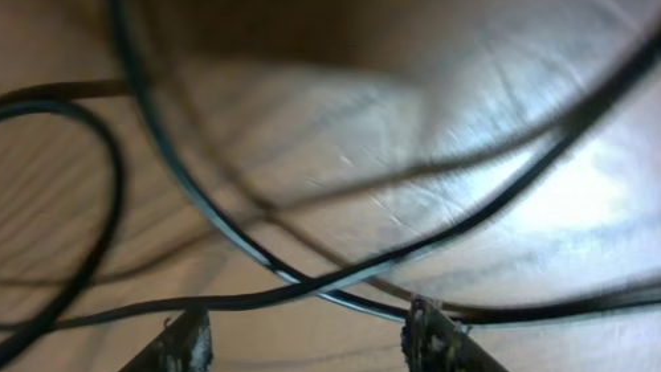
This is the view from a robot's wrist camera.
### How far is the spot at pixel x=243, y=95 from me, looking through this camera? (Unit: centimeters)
Roughly 10.7 cm.

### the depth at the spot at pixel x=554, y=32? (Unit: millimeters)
Roughly 91 mm.

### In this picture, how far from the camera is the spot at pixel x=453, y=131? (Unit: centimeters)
Roughly 10.6 cm.

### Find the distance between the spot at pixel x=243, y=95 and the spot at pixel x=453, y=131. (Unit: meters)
Roughly 0.053 m.

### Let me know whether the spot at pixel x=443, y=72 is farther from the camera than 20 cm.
No.

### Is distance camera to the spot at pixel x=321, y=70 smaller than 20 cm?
Yes.

